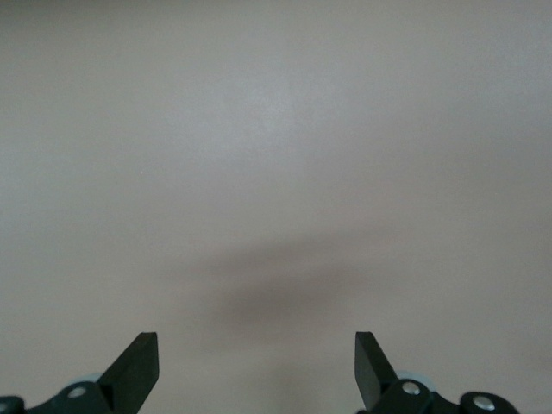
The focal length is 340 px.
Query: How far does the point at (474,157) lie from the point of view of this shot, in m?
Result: ~0.57 meters.
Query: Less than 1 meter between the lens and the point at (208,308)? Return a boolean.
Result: True
